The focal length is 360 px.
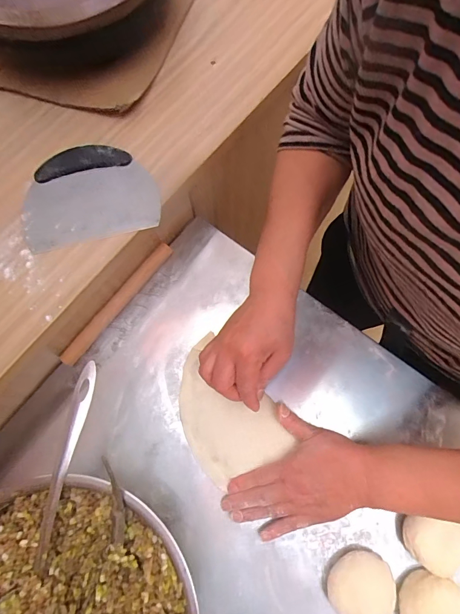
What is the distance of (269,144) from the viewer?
1.818 ft

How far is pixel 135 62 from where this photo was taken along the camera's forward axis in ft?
1.541

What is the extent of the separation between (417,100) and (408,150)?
0.099 feet

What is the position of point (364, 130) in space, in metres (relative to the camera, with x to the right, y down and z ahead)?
(0.106, -0.139, 0.280)

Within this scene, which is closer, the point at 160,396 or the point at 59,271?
the point at 59,271

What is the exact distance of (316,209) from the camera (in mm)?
384

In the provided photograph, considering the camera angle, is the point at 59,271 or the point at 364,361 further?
the point at 364,361

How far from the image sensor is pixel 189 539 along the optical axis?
39.2 centimetres

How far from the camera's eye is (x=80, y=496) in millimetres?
365

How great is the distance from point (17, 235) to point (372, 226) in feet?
1.233

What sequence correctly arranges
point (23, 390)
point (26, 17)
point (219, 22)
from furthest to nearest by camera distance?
1. point (219, 22)
2. point (23, 390)
3. point (26, 17)

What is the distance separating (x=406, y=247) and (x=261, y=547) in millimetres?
347

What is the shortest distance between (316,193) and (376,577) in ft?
1.327

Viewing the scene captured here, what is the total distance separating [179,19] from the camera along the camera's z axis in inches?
19.34

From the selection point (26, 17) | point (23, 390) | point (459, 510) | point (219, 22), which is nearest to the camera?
point (459, 510)

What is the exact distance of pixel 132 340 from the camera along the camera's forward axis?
1.510 ft

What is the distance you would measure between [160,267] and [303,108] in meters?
0.259

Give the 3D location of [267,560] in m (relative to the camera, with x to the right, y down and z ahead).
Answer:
(0.041, 0.276, 0.389)

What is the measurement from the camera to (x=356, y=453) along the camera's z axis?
0.359m

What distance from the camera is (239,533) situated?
0.397 meters

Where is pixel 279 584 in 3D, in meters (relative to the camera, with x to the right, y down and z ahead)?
(0.053, 0.299, 0.383)

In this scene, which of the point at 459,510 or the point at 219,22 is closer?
the point at 459,510

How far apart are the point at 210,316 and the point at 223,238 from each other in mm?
116
